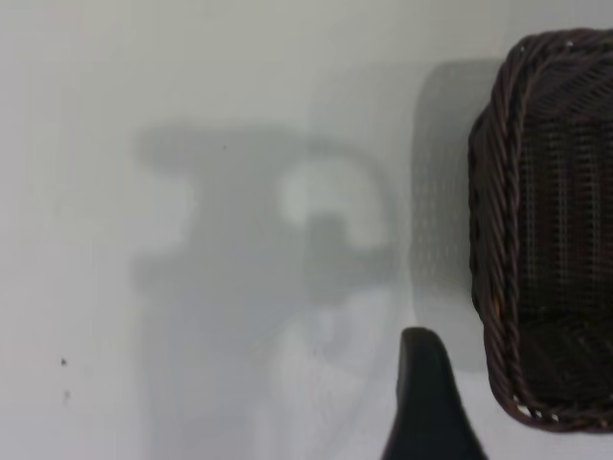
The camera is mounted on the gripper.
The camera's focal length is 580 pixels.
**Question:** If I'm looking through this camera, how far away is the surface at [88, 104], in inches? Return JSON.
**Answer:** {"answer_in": 14.1}

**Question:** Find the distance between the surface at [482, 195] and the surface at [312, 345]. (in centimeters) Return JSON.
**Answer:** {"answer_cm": 14.3}

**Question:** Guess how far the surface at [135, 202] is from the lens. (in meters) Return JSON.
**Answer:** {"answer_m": 0.365}

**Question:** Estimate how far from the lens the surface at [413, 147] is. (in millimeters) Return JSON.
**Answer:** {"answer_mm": 386}

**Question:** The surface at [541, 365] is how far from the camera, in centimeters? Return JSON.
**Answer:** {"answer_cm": 10.7}

